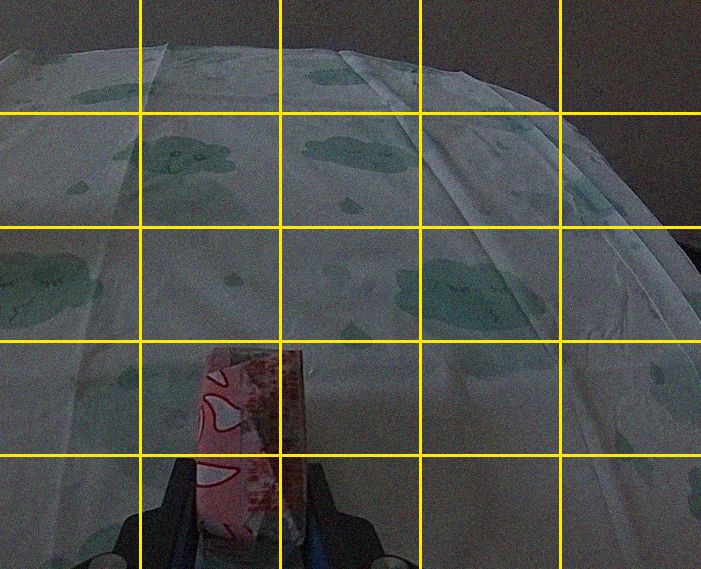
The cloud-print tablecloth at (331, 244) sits 20.8 centimeters from the camera.
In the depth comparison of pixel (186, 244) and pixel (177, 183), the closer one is pixel (186, 244).
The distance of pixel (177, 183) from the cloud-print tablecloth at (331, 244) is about 8.4 centimeters.
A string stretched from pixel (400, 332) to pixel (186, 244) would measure 9.2 centimeters.
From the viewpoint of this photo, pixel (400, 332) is 17.8 centimeters away.
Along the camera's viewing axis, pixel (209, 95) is 31.9 centimeters out.
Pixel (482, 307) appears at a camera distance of 19.9 centimeters.
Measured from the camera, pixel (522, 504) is 13.5 centimeters away.
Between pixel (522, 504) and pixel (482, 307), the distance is 8.6 centimeters.
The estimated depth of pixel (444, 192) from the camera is 26.9 centimeters.
